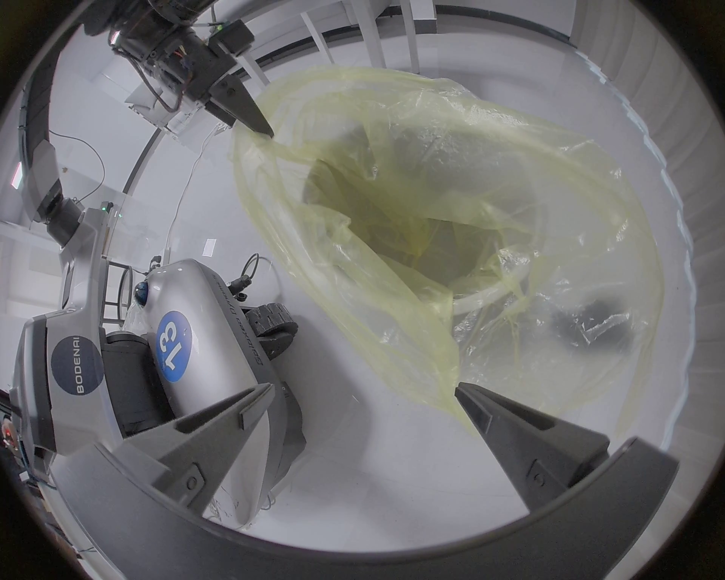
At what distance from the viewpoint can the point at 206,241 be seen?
576mm

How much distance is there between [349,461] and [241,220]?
28.33 inches

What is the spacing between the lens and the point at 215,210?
59.2 centimetres

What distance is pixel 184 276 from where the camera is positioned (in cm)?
24.1

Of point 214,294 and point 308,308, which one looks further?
point 308,308

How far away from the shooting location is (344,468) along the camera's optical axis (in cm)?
34.8

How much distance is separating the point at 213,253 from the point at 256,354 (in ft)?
1.69

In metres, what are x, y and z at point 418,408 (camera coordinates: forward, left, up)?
(0.333, -0.108, -0.223)

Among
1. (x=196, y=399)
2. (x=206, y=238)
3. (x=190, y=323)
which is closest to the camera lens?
(x=196, y=399)

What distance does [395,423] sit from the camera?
340mm

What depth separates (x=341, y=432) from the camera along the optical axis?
364 mm

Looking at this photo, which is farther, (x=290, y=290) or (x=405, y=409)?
(x=290, y=290)

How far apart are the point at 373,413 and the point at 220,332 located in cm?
31.4

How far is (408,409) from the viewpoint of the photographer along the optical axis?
0.34 meters

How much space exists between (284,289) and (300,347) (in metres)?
0.14

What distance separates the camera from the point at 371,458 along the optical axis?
0.34m

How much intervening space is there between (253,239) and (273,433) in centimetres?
48.7

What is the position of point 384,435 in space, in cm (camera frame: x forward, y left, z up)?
(34.1, -4.6, -29.2)

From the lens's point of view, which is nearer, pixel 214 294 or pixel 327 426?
pixel 214 294

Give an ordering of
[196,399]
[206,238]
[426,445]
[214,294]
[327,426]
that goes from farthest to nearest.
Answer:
[206,238] > [327,426] > [426,445] > [214,294] > [196,399]

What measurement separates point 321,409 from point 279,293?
283 mm

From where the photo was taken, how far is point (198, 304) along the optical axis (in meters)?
0.22

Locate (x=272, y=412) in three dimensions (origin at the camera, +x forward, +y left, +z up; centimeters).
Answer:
(20.6, 11.2, -15.0)
